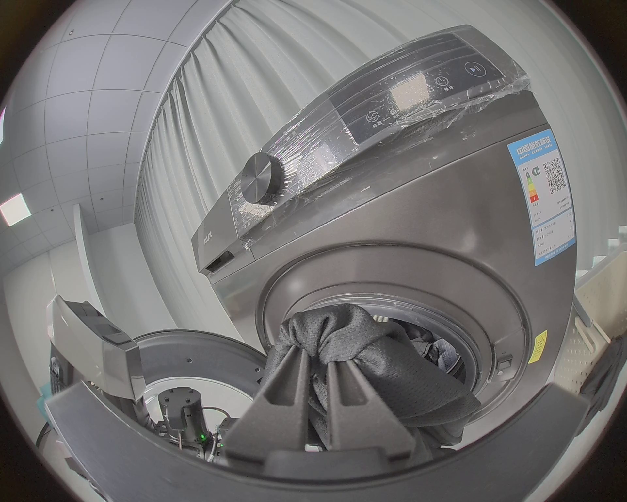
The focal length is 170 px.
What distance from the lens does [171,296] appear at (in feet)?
7.16

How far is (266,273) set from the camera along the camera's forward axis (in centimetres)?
24.6

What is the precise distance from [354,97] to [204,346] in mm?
421

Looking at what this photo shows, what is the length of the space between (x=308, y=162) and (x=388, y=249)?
11.6cm

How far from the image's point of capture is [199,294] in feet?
5.11

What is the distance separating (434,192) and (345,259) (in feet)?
0.36

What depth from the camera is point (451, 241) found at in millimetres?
124

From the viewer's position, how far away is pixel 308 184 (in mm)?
161

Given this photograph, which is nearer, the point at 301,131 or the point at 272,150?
the point at 301,131

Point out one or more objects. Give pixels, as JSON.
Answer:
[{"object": "dark cloth", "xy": [607, 378]}]

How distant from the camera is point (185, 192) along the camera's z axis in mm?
1210

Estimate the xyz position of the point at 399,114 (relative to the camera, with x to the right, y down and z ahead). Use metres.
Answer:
(0.069, -0.110, 0.105)

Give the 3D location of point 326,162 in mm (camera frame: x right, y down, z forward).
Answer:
(12, -82, 147)

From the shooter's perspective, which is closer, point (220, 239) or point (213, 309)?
point (220, 239)

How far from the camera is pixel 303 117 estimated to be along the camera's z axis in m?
0.15

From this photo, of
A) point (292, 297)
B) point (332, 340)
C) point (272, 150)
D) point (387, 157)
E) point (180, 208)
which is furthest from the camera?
point (180, 208)

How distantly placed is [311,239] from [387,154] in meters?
0.11

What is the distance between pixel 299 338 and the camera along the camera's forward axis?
0.07m
